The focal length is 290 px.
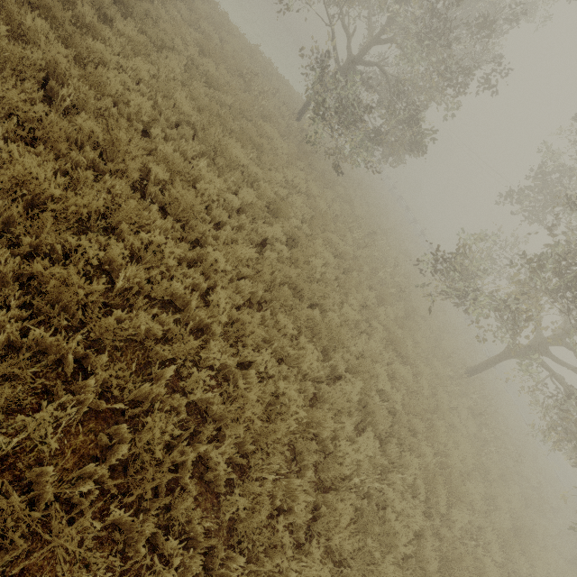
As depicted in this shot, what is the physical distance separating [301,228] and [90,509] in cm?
806

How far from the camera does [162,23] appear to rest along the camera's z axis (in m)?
8.70

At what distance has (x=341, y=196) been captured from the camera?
14734 mm

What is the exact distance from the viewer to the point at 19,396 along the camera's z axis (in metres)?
2.69

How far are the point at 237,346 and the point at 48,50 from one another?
5974 millimetres

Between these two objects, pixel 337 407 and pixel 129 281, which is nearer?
pixel 129 281

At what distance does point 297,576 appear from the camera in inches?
132

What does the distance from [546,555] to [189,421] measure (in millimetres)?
11499

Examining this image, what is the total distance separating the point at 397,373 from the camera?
8.34m

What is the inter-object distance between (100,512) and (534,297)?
11.1 meters

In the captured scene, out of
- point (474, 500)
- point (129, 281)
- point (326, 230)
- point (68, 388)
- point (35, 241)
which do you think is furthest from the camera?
point (326, 230)

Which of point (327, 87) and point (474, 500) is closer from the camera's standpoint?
point (474, 500)

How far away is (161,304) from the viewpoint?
4.30 meters

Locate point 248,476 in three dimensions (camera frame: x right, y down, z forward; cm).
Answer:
(-54, 253, 389)

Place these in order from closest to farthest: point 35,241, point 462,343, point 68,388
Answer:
point 68,388 → point 35,241 → point 462,343

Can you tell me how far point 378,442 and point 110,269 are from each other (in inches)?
230

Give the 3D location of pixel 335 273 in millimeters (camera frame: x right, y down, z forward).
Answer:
(1496, -470, 9117)

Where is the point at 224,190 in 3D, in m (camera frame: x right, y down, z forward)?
(-1.49, -2.29, 6.74)

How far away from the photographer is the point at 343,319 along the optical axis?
7.68 m

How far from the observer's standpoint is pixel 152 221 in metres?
4.57

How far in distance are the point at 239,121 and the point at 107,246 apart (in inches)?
298

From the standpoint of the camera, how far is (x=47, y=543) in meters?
2.36

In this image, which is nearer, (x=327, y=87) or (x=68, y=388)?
(x=68, y=388)
